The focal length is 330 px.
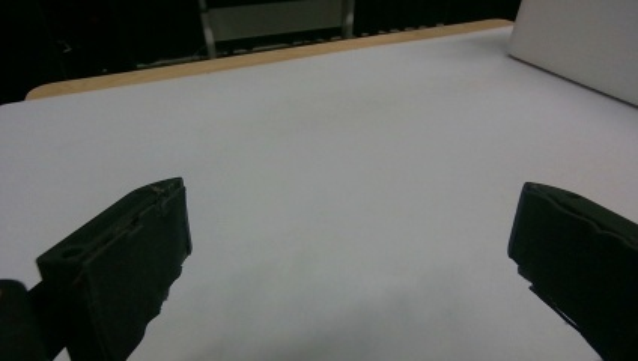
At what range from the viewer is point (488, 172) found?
0.247 meters

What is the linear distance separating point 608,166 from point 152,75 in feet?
1.582

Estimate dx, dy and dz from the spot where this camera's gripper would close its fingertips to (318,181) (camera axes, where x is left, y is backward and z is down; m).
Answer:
(0.010, -0.124, -0.002)

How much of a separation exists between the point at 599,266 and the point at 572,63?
40.5cm

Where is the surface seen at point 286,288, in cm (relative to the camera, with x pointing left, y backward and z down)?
(1.7, -17.1, 5.6)

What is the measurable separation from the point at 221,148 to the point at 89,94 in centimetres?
18.4

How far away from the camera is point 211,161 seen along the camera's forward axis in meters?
0.252

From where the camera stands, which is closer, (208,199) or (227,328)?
(227,328)

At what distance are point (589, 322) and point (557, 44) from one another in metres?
0.417

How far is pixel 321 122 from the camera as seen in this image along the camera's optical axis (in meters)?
0.299

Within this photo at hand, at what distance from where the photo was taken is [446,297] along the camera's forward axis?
0.169 m

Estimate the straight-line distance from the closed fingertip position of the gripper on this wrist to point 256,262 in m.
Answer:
0.095

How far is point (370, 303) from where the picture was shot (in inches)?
6.53

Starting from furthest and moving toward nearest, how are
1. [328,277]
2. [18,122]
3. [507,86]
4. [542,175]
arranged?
[507,86] → [18,122] → [542,175] → [328,277]

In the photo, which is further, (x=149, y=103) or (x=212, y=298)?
(x=149, y=103)

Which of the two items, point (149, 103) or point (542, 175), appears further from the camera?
point (149, 103)

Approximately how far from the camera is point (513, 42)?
417 millimetres

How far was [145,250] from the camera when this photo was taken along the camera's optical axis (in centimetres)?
6.9

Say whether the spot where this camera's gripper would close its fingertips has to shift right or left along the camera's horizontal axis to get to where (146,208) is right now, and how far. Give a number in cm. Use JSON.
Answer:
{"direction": "left", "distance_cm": 4.8}

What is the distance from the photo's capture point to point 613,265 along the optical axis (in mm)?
63

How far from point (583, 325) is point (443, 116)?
26.4cm

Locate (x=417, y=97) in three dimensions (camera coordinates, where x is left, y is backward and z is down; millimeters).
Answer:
(-103, -340, -88)

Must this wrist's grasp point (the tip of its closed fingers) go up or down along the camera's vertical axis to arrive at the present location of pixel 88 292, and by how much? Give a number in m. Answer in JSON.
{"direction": "down", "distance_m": 0.017}

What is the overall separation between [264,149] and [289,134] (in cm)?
3.0

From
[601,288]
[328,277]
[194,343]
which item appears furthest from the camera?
[328,277]

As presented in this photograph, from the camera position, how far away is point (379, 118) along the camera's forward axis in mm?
307

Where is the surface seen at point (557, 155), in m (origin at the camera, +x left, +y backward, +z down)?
(-0.195, -0.265, -0.021)
